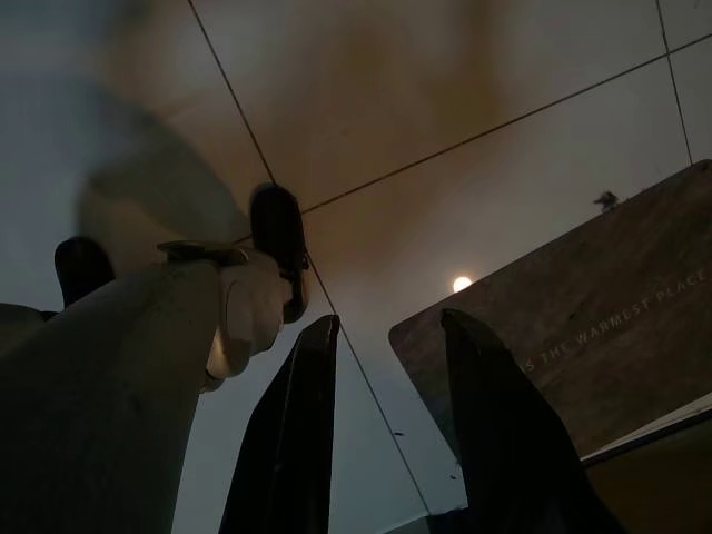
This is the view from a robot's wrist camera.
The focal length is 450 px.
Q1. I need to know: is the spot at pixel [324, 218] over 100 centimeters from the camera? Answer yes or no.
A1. no

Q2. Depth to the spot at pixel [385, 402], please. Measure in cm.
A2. 66.0

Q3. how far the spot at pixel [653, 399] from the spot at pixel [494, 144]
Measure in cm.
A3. 45.9

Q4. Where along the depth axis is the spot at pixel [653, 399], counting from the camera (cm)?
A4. 67.7

